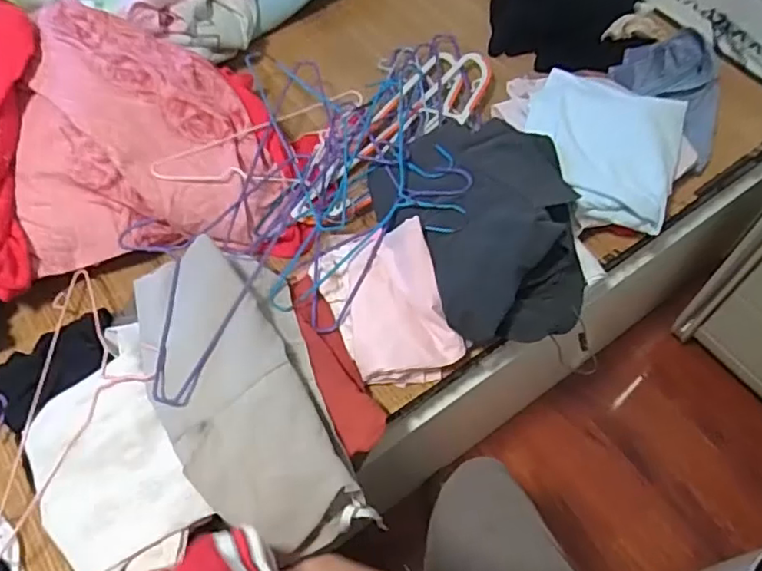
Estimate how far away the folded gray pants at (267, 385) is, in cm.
65.7
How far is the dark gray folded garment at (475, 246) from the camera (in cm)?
75.7
